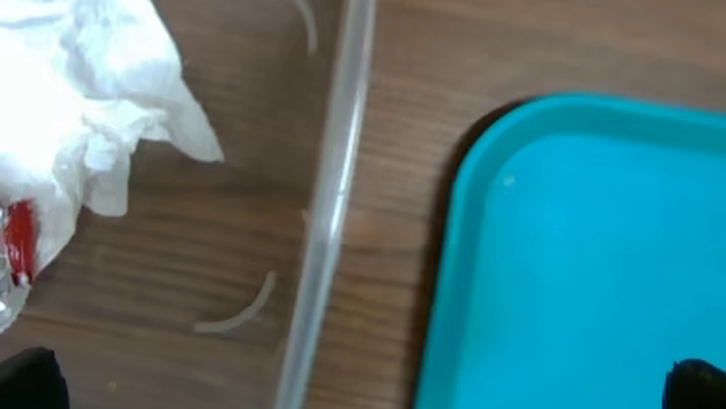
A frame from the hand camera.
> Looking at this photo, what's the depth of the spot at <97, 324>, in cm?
Somewhere near 25.9 cm.
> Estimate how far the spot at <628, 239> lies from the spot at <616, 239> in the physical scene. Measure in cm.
Estimated: 0.5 cm.
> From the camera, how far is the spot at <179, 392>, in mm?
About 259 mm.
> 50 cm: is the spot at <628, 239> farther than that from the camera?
no
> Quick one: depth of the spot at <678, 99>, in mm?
That's 255 mm.
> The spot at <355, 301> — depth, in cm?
That's 25.8 cm.
